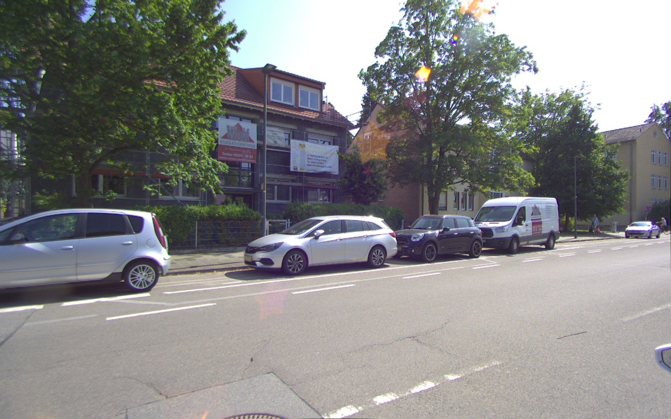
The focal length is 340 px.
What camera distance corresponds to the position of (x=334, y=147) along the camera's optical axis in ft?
70.2

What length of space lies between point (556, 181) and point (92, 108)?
37.1 meters

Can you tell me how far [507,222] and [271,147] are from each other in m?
12.9

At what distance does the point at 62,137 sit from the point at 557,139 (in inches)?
1587

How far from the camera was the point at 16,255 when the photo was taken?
18.2 feet

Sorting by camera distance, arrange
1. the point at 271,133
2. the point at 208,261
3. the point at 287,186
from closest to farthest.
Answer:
the point at 208,261 → the point at 271,133 → the point at 287,186

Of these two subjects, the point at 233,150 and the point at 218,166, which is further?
the point at 233,150

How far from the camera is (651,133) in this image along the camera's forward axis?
53280 millimetres

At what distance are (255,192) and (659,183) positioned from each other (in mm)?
65905

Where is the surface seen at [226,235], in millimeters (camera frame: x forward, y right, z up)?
(12600, -4092, -824)

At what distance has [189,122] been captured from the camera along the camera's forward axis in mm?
11537

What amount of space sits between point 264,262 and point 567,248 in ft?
45.7

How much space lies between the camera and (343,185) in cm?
1839

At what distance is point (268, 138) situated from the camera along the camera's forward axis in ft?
61.5

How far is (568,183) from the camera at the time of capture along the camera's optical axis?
105 ft

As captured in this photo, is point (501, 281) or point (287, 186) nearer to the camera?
point (501, 281)

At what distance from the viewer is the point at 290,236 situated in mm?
8663

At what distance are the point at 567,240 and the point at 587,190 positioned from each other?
14.6 m

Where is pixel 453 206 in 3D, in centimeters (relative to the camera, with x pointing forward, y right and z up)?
(3033, 1014, 44)

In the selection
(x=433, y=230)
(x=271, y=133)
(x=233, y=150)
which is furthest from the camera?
(x=271, y=133)

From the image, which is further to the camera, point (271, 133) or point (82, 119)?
point (271, 133)

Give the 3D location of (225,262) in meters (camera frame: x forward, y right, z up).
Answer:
(9.68, -3.16, -1.37)

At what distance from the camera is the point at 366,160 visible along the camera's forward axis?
1799 centimetres
